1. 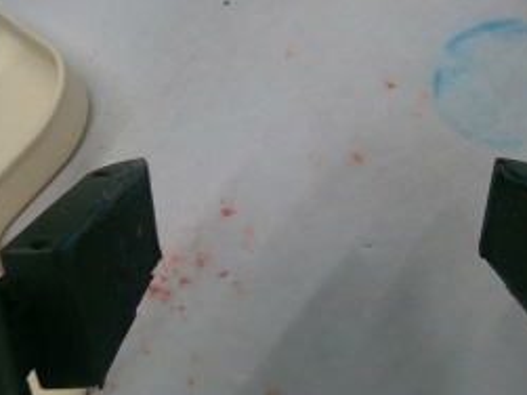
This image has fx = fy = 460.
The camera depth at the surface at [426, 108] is 5.7 inches.
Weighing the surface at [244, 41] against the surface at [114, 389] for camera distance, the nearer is the surface at [114, 389].
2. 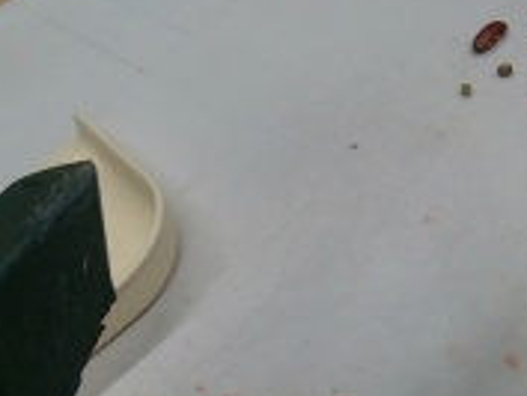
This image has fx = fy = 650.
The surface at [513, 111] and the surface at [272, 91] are 3.7 inches apart.
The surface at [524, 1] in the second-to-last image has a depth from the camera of 5.9 inches.
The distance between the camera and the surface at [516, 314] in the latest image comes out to 6.6 inches.
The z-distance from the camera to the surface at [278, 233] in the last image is 8.4 inches.
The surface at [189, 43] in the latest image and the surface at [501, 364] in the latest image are 8.3 inches apart.
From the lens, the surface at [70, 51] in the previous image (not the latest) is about 8.4 inches away.
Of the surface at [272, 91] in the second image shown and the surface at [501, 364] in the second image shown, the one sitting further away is the surface at [272, 91] in the second image shown.
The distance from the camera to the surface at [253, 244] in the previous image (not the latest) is 5.6 inches.
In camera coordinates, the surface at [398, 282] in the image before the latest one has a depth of 4.9 inches.
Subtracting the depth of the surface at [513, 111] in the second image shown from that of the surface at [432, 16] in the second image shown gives 1.9 inches.
